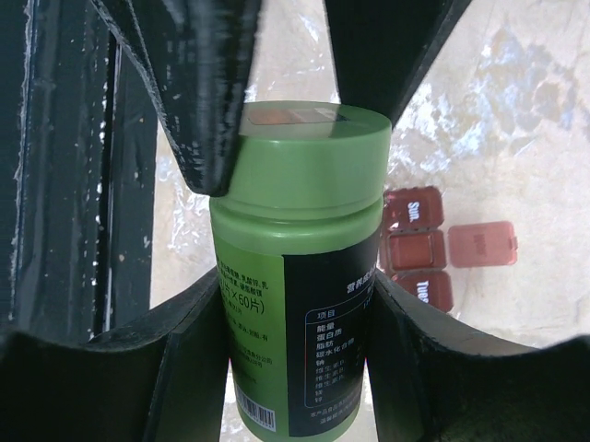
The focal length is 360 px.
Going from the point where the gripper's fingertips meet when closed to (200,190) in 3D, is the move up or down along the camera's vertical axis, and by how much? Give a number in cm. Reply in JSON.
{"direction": "up", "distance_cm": 2.6}

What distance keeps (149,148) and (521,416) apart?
30.1 centimetres

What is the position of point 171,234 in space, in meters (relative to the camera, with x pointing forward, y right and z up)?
(0.273, -0.099, -0.006)

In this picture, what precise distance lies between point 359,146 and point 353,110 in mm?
26

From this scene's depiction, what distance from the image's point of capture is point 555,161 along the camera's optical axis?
0.865ft

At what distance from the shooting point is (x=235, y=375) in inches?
4.78

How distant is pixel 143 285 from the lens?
285mm

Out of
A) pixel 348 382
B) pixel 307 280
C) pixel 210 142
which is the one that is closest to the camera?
pixel 210 142

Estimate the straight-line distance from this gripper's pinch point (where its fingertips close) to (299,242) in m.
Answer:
0.066

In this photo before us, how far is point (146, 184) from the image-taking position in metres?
0.293

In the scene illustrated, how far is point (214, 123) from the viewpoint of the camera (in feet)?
0.215

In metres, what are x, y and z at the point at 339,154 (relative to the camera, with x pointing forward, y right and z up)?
(0.077, 0.008, 0.015)

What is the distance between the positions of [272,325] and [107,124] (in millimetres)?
257

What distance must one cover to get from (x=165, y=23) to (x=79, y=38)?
0.301 m

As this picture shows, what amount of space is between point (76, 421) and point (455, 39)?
318 mm

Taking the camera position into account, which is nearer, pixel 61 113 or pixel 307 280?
pixel 307 280

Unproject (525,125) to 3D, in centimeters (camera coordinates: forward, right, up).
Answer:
(26.7, 16.5, 7.5)

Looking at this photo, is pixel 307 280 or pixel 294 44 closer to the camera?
pixel 307 280

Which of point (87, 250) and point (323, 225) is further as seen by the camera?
point (87, 250)

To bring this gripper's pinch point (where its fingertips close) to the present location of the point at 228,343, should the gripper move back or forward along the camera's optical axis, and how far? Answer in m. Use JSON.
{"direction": "back", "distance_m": 0.025}

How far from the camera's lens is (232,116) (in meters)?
0.066

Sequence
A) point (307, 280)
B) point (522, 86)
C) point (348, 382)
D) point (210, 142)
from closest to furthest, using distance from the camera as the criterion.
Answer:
point (210, 142), point (307, 280), point (348, 382), point (522, 86)

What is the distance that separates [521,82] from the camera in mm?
269

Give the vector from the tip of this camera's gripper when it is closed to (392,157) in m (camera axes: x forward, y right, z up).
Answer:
(0.120, 0.068, 0.070)

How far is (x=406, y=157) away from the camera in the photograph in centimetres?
26.9

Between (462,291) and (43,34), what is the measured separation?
1.237ft

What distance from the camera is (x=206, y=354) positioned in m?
0.100
